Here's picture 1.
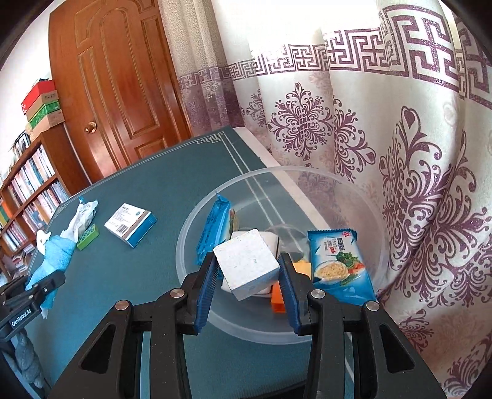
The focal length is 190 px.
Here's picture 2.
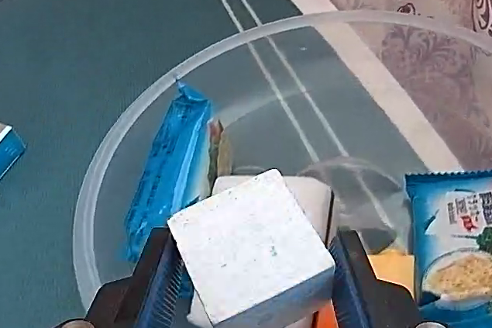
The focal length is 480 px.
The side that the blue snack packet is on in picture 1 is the right.
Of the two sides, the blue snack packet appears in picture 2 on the right.
